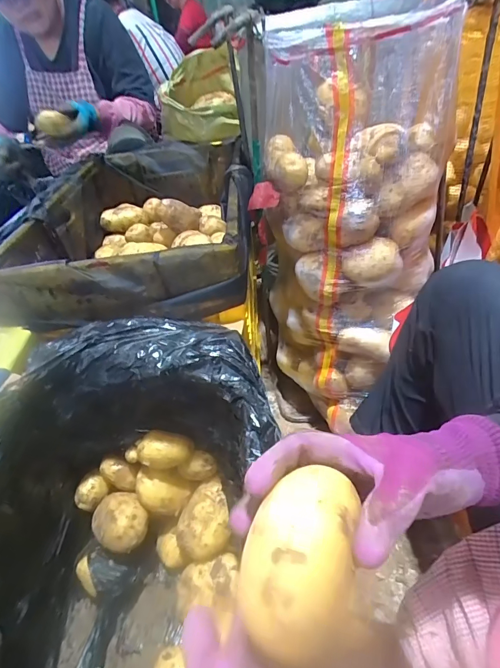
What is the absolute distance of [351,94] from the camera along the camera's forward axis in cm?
56.2

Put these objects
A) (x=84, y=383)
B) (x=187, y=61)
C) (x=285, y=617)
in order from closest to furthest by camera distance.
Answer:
1. (x=285, y=617)
2. (x=84, y=383)
3. (x=187, y=61)

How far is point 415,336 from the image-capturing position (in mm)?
494

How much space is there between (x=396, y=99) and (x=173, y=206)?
513 millimetres

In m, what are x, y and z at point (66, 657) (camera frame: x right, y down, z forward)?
(-0.266, 0.468, 0.559)

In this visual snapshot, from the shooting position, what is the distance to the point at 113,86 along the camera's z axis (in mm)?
1252

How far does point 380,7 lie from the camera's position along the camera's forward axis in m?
0.764

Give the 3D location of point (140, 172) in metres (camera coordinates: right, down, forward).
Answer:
(-0.306, -0.450, 1.073)

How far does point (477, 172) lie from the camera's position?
3.151 ft

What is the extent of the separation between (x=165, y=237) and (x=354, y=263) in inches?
19.44

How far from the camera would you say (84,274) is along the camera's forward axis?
0.557m

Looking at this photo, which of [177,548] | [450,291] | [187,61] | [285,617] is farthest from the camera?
[187,61]

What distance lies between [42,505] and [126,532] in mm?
125

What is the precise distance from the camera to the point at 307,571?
7.79 inches

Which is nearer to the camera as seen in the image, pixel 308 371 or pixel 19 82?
pixel 308 371

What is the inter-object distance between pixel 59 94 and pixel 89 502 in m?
1.322

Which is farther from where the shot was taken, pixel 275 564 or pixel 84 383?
pixel 84 383

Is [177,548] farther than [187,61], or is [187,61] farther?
[187,61]

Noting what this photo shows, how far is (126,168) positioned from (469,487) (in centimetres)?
109.7

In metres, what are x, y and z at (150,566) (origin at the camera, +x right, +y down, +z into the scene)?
(-0.158, 0.370, 0.613)

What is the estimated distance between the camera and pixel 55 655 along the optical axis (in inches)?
21.54

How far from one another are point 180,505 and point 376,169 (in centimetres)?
60.1

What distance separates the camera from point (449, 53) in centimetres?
50.9
